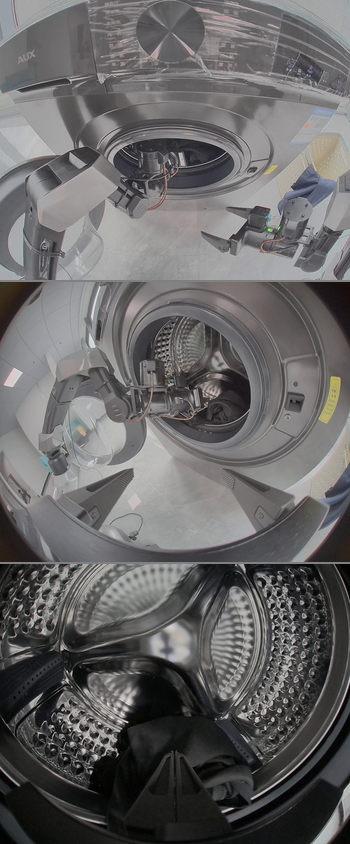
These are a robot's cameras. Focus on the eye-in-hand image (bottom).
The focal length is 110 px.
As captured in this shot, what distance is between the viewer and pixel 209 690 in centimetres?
23.9

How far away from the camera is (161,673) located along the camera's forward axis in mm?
201

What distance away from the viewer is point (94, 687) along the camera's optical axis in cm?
20.8

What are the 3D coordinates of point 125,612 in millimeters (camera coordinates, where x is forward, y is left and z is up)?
(133, 84, 155)

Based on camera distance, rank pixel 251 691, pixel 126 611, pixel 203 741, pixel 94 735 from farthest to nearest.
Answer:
pixel 251 691 → pixel 94 735 → pixel 126 611 → pixel 203 741

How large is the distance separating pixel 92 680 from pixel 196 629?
0.797ft

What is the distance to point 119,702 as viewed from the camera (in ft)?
0.803

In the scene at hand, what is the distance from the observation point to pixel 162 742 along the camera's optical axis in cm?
8.9

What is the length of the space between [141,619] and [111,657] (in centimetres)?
9.2

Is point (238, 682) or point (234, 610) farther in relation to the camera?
point (238, 682)

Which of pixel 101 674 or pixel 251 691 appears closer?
pixel 101 674

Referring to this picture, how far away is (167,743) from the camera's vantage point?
87 millimetres

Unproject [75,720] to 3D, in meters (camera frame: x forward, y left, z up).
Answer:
(0.162, 0.199, -0.036)

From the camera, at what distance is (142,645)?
16.5cm

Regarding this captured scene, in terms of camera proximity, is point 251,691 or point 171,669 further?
point 251,691

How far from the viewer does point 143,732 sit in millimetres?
101

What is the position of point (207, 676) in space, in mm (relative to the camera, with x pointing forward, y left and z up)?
(211, -69, 56)

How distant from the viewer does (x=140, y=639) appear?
158 mm

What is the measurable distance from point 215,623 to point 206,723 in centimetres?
18.2

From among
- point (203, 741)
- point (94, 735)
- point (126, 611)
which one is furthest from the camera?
point (94, 735)

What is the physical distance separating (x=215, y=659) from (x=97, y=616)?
251mm

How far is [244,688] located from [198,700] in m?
0.141

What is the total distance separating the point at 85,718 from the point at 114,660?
0.142m
